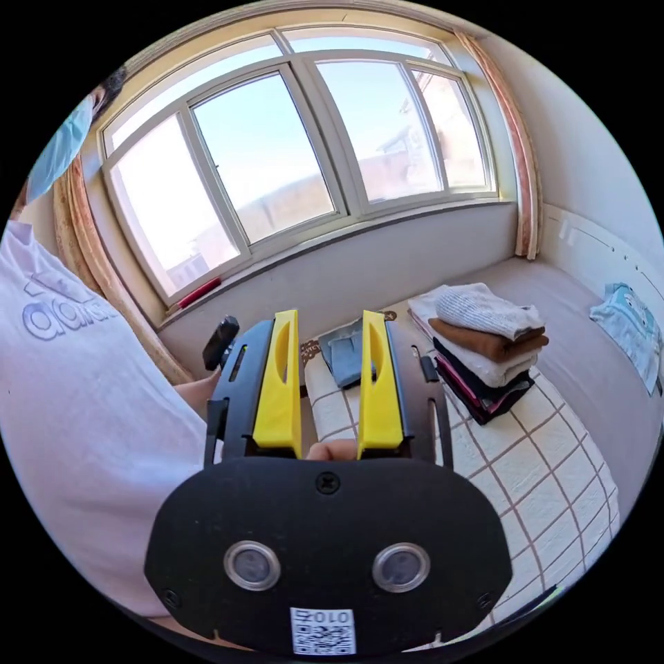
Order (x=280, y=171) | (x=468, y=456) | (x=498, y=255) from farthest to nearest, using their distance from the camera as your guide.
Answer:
(x=498, y=255) → (x=280, y=171) → (x=468, y=456)

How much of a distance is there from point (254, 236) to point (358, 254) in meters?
0.808

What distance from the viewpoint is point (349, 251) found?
4.147 ft

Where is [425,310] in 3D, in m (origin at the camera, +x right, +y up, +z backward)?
(0.559, 0.179, -1.099)

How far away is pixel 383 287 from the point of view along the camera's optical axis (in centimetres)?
146.3

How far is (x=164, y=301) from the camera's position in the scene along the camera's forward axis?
1265mm

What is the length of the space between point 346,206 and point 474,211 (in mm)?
1180

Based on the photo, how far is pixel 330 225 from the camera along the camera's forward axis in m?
1.325

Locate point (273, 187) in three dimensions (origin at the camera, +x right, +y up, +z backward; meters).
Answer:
(-0.439, 1.118, -1.114)

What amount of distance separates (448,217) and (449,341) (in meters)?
1.199

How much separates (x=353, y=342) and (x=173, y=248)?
158.3cm

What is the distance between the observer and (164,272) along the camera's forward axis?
1175 millimetres

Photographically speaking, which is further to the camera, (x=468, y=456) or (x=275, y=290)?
(x=275, y=290)

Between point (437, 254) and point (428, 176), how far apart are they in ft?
2.503

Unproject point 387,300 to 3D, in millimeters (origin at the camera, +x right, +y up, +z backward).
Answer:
(445, 325, -1533)

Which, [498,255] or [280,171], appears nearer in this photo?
[280,171]

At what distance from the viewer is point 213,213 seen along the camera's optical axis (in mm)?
1065

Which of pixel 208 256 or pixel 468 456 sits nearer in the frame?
pixel 468 456

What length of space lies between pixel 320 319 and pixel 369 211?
0.948 metres

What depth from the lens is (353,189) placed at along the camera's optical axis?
1209 millimetres

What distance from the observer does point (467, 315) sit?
2.128ft

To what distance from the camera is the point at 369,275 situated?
1.388m

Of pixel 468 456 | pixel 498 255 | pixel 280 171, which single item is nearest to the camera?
pixel 468 456
